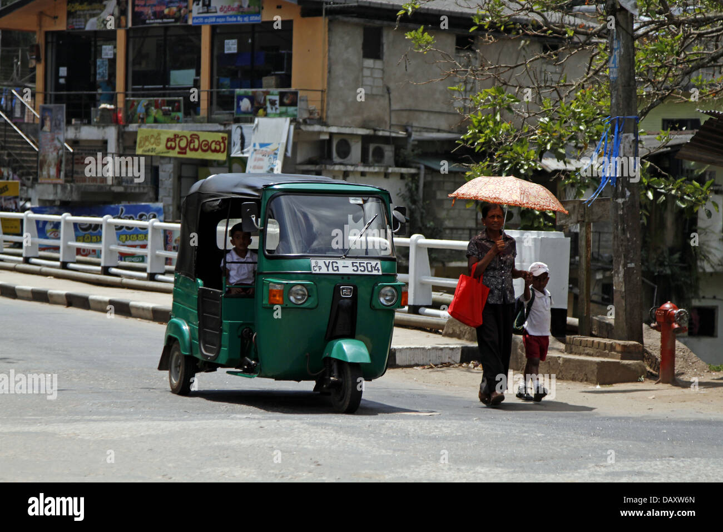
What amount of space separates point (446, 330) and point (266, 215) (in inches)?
210

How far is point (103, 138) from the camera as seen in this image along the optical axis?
31047mm

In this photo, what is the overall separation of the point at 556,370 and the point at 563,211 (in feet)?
7.94

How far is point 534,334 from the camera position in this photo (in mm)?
8977

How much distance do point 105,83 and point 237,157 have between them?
7.75 m

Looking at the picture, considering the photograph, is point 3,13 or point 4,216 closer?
point 4,216

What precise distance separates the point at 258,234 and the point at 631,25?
5542 millimetres

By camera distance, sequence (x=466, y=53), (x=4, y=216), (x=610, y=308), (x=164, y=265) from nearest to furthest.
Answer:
1. (x=610, y=308)
2. (x=164, y=265)
3. (x=4, y=216)
4. (x=466, y=53)

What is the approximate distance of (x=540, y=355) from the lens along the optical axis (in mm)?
9039

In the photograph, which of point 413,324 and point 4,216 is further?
point 4,216

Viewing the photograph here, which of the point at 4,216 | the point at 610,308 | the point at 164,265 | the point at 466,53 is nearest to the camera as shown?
the point at 610,308

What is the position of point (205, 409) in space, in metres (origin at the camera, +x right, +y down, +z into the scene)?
(-1.28, 1.18, 7.71)

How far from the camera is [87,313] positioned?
15.8 meters

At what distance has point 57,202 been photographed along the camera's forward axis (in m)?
31.2

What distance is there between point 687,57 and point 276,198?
7697 millimetres

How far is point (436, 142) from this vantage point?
95.7 ft

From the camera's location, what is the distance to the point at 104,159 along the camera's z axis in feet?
100

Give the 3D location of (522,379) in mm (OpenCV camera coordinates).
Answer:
(1716, 1212, 10039)

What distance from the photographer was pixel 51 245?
68.7 ft

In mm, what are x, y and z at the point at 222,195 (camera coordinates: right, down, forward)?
(-1228, -620, 8305)

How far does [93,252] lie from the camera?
25.0m

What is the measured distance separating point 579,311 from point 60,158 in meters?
22.4

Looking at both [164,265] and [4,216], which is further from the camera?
[4,216]
